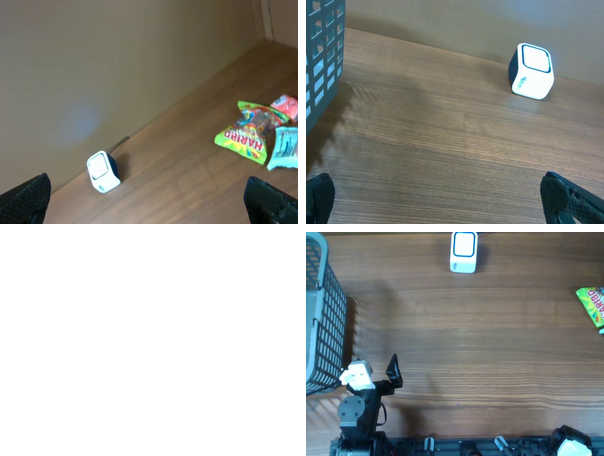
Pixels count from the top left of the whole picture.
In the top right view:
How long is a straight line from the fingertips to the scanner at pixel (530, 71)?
17.3 inches
